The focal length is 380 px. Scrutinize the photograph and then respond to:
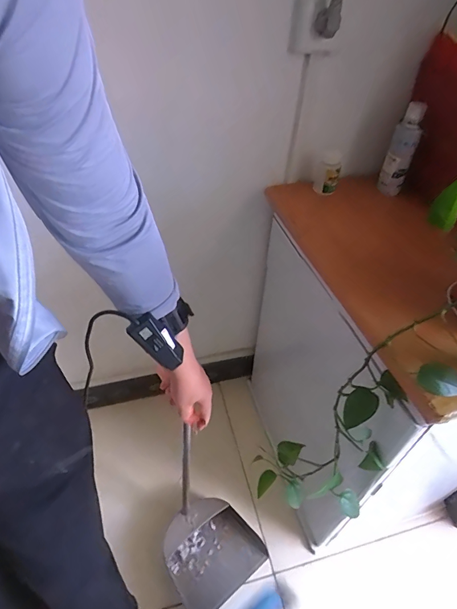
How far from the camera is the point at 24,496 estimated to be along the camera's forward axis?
46.4cm

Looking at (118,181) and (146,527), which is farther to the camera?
(146,527)

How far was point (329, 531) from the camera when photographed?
1.022 m

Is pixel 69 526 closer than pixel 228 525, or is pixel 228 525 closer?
pixel 69 526

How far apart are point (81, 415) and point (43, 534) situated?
158 millimetres

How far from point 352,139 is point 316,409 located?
0.695 meters

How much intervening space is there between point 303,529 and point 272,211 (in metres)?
0.874

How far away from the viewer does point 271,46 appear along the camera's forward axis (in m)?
0.707

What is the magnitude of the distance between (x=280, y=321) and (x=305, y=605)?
2.484 ft

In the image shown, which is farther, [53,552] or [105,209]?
[53,552]

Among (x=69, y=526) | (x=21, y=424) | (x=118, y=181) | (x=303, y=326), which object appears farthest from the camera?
(x=303, y=326)

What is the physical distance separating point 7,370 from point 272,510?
98.7 cm

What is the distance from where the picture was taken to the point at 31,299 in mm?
257

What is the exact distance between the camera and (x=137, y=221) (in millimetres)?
375

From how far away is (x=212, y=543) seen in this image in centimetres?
104.8

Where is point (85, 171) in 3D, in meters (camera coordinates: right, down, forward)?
(-0.109, -0.102, 0.291)

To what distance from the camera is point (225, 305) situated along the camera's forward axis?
103.1 centimetres

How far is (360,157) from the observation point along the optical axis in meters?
0.871

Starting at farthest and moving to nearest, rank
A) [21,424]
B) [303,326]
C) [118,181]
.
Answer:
[303,326] → [21,424] → [118,181]

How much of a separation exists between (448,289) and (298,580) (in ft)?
2.845

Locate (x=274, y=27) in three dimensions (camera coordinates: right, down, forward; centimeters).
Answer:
(8.3, -50.4, 68.9)

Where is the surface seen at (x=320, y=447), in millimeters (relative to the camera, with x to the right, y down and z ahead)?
(259, 401, 1069)

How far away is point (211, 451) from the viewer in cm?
124.1
